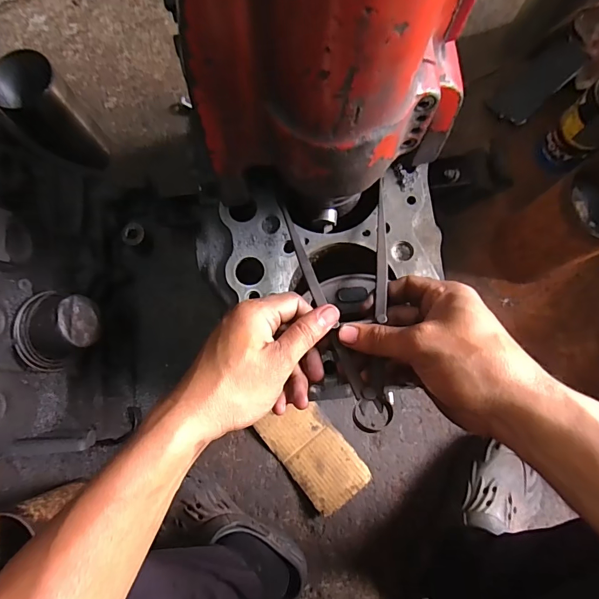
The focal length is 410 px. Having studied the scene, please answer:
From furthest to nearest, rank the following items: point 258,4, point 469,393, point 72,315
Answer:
point 72,315, point 469,393, point 258,4

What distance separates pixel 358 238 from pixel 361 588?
1.736 feet

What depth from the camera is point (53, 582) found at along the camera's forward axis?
197mm

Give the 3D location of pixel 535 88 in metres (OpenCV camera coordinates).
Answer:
(0.373, -0.331, 0.697)

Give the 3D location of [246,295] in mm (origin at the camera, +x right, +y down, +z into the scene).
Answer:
(-48, -2, 359)

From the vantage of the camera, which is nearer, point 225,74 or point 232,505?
point 225,74

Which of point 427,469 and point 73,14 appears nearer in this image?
point 427,469

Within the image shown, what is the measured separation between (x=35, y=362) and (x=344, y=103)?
1.562 ft

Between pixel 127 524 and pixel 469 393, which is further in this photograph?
pixel 469 393

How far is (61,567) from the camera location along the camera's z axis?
201 millimetres

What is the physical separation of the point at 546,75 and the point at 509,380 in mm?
658

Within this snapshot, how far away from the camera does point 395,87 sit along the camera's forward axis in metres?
0.207

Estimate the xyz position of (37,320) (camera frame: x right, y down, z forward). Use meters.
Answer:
(-0.314, 0.026, 0.474)

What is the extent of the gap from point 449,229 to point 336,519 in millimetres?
509

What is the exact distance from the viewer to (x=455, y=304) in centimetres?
27.8

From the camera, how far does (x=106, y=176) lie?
0.639m

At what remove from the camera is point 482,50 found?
0.751 m

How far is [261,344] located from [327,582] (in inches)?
20.03

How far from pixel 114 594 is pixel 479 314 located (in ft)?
0.913

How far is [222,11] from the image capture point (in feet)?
0.603

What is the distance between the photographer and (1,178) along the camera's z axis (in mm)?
479

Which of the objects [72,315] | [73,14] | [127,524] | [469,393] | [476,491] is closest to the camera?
[127,524]

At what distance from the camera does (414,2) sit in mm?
162
